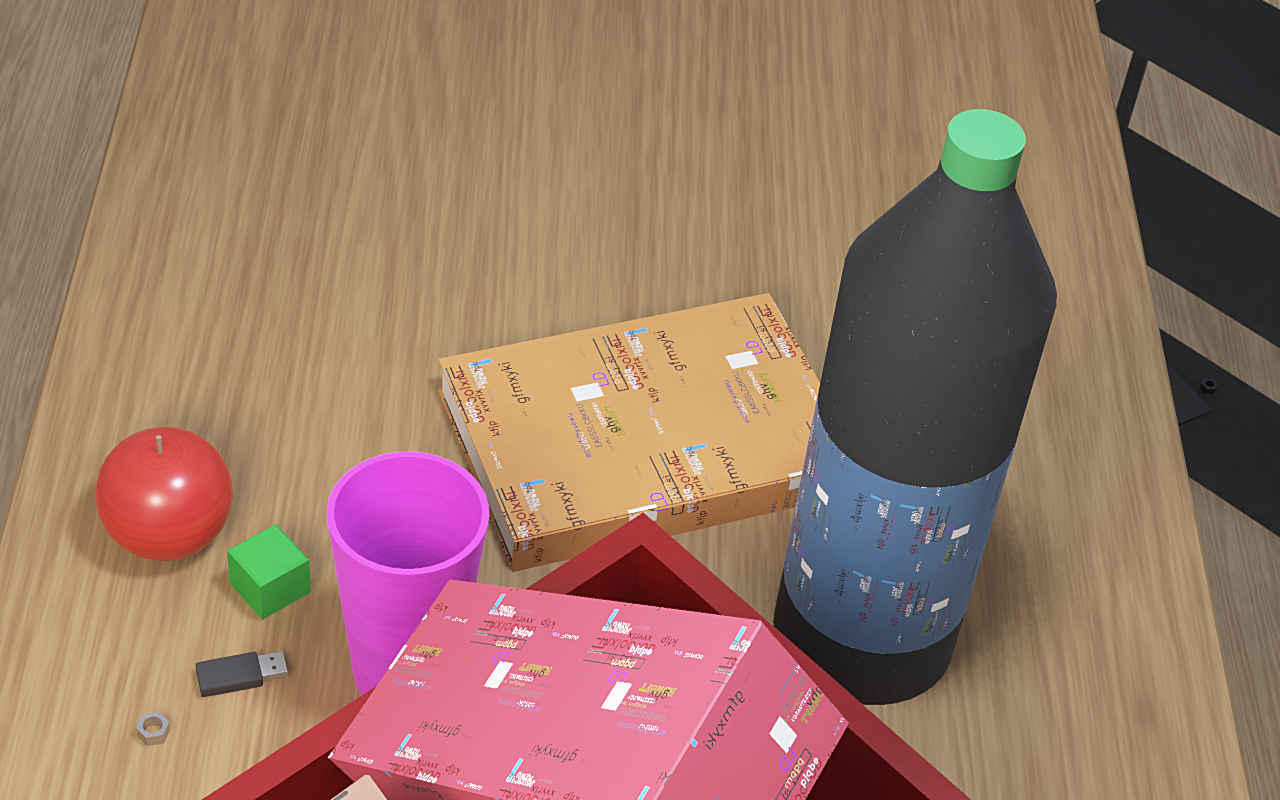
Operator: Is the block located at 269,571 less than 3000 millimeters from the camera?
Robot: yes
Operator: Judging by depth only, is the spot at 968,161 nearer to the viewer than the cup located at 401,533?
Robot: yes
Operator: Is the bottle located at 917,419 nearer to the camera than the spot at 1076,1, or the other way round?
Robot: The bottle located at 917,419 is the nearer one.
